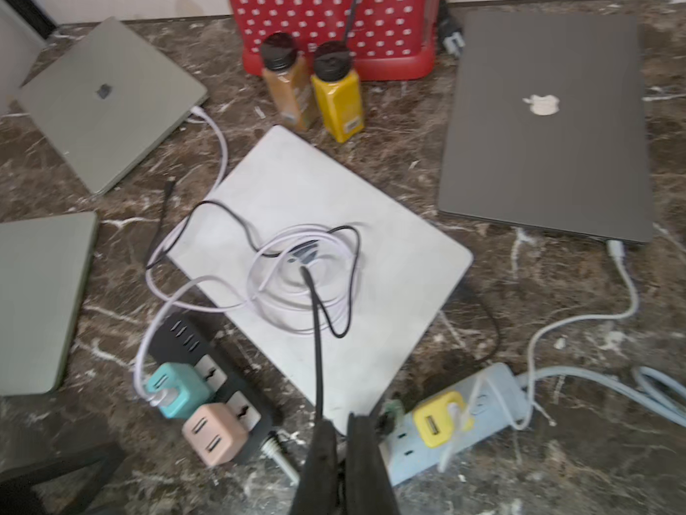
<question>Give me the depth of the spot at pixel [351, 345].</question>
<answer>around 33.7 centimetres</answer>
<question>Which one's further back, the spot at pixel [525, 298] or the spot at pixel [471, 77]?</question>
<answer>the spot at pixel [471, 77]</answer>
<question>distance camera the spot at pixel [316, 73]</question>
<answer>around 35.2 centimetres</answer>
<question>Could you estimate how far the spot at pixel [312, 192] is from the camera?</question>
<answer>around 40.2 centimetres</answer>
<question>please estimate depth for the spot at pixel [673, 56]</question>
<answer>around 40.4 centimetres</answer>
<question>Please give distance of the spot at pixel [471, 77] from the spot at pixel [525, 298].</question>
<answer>around 27.0 centimetres</answer>
